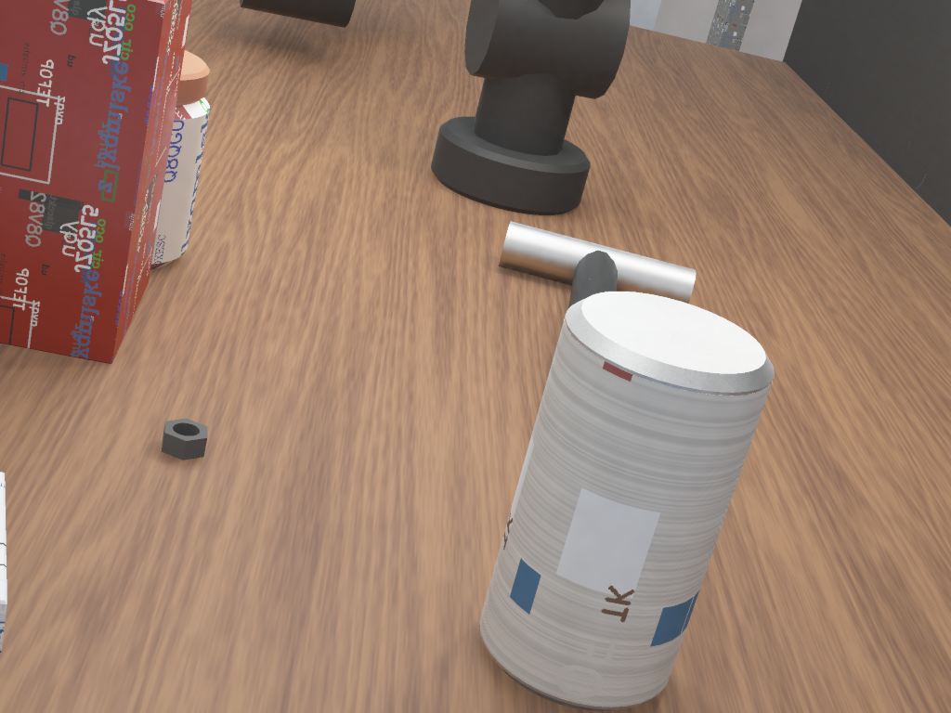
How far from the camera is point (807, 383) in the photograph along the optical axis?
772 mm

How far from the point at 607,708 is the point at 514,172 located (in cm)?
51.9

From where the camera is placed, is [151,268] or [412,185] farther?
[412,185]

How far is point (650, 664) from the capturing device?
45.3 centimetres

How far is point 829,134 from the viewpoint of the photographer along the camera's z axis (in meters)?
1.424

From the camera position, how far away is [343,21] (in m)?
1.162

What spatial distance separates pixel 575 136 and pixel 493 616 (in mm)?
749

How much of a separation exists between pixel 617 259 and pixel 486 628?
381mm

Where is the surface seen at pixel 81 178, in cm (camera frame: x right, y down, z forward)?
(-15.6, -7.0, 56.7)

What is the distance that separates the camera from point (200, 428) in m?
0.550

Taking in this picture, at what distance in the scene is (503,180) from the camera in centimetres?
92.1

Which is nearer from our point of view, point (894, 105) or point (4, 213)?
point (4, 213)

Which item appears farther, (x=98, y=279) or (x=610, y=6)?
(x=610, y=6)

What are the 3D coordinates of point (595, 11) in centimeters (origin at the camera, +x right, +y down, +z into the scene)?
(7.6, -21.7, 90.2)

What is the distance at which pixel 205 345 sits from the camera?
2.096 ft

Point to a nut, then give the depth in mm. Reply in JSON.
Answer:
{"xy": [184, 439], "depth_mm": 539}

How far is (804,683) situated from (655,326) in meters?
0.153

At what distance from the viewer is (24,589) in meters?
0.446
